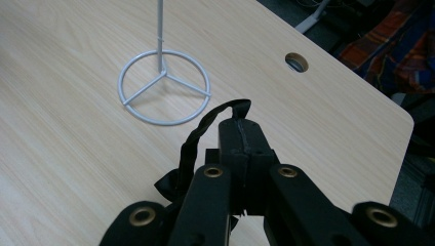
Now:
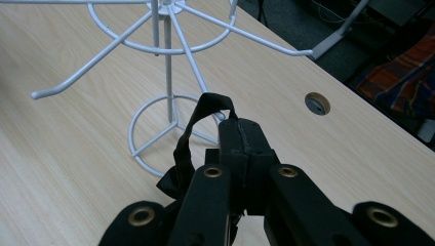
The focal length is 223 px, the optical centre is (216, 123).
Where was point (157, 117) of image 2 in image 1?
[145, 70]
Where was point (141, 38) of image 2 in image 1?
out of view
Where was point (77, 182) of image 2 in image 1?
[69, 129]
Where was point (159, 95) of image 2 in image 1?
[146, 51]
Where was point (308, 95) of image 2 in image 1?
[288, 56]
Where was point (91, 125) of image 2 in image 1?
[79, 77]
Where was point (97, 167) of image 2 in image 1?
[89, 116]
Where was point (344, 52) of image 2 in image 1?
[319, 35]
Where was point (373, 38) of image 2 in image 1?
[346, 22]
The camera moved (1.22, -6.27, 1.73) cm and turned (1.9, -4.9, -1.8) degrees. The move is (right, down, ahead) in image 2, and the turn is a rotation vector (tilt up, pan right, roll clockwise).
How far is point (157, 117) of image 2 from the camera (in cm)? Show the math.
Same point in image 1: (145, 70)
Lens distortion: small
Without the rotation = (145, 70) rotated by (-1.9, 4.9, 1.8) degrees = (167, 77)
Shift in y = 77 − 117 = -40 px
Pixels from centre = 77 − 123 = -46 px
Depth = (focal length × move down − pixels from centre × move ahead) ÷ shift = (223 × (-6.27) − (-46) × 1.73) ÷ (-40) = (-1398.21 − (-79.58)) ÷ (-40) = -1318.63 ÷ (-40) = 33.0 cm
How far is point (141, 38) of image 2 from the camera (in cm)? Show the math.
Same point in image 1: out of view, so can't triangulate
Depth by eye ≈ 40.7 cm
